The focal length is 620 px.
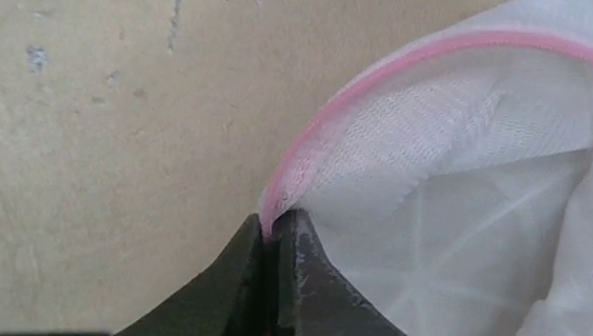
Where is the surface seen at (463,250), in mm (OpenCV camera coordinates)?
(54, 27, 200)

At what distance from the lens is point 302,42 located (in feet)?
0.65

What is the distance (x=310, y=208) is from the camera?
152mm

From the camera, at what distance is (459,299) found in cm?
20.5

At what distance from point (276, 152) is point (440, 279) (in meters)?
0.07

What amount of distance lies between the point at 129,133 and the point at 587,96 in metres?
0.14

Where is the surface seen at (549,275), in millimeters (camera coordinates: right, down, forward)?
(85, 36, 207)

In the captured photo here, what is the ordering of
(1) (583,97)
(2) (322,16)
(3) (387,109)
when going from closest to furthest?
(3) (387,109) < (1) (583,97) < (2) (322,16)

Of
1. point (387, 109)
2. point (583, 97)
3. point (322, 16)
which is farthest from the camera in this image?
point (322, 16)

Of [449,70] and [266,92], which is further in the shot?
[266,92]

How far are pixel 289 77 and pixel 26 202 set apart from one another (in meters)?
0.09

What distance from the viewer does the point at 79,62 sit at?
18.6 cm

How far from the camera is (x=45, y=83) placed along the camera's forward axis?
0.18 m

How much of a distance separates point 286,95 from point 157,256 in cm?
6.6

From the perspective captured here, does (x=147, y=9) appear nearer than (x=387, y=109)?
No

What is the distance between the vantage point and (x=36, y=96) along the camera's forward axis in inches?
7.31

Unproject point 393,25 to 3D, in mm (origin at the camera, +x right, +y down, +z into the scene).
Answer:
(33, -48, 201)

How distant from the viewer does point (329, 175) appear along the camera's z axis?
0.492 feet

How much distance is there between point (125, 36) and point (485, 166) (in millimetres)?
115

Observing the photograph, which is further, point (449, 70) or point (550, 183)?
point (550, 183)

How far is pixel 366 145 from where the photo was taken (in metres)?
0.15

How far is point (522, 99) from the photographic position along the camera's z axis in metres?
0.17

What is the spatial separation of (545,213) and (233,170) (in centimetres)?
10.2
